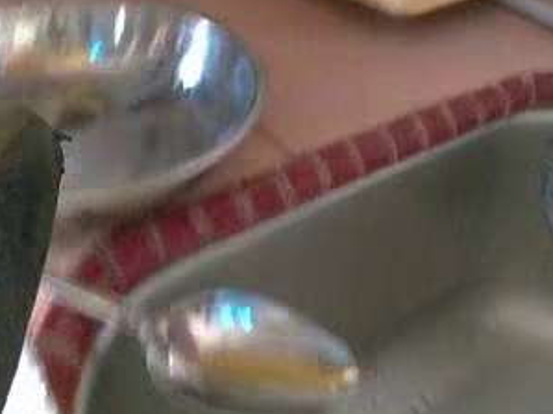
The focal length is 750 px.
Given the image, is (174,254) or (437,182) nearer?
(174,254)

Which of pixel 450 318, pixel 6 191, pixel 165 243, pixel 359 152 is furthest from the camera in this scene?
pixel 450 318

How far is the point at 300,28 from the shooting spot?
40.1 cm

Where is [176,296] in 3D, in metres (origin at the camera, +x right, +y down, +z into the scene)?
(-0.037, 0.033, 0.281)

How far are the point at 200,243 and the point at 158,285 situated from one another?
0.072 feet

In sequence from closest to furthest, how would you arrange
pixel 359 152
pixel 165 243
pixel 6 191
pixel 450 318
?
pixel 6 191 < pixel 165 243 < pixel 359 152 < pixel 450 318

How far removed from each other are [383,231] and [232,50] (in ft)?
0.36

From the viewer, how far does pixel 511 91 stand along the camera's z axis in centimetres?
36.4

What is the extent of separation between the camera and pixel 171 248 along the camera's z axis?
27.4cm

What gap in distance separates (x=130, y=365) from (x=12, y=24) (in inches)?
6.54

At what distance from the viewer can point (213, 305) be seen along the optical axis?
0.846 ft

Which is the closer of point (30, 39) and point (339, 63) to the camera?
point (30, 39)

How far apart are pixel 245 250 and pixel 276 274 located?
25 millimetres

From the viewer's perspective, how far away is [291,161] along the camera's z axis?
30.8 cm

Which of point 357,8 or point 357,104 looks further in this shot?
point 357,8

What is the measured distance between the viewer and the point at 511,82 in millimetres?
367

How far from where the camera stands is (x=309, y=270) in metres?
0.33

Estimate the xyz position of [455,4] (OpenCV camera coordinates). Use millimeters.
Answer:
(107, -120, 431)

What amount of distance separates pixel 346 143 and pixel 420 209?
0.06m

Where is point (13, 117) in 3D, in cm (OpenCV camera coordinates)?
(-3.1, -1.1, 8.7)

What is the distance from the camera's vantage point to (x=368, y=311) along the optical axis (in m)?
0.37

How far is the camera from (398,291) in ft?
1.25
